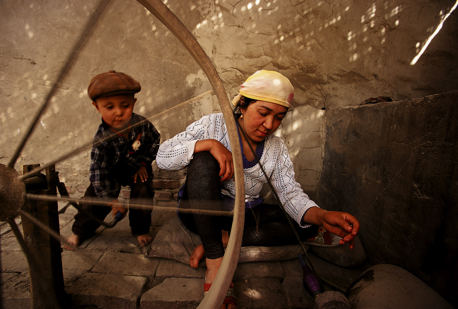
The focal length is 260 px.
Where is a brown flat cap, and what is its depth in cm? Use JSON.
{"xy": [112, 84], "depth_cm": 99.4}
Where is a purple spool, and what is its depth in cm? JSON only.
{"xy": [310, 279], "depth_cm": 97.2}
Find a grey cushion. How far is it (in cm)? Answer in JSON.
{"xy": [187, 241], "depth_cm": 127.3}
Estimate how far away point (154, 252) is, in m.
1.246
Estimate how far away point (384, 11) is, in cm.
154.2
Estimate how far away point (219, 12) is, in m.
1.632
